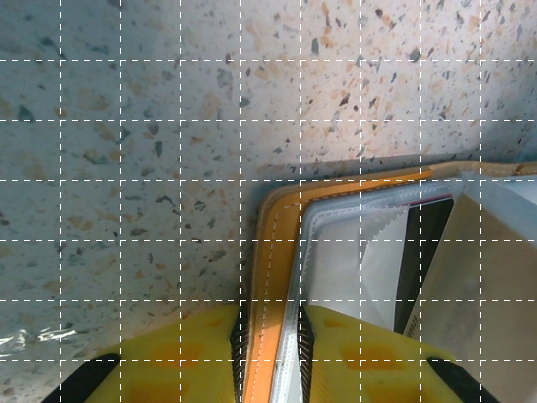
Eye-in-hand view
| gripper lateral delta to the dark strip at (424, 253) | 0.048 metres to the right |
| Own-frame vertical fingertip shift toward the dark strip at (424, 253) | up |
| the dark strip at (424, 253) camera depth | 0.104 metres |
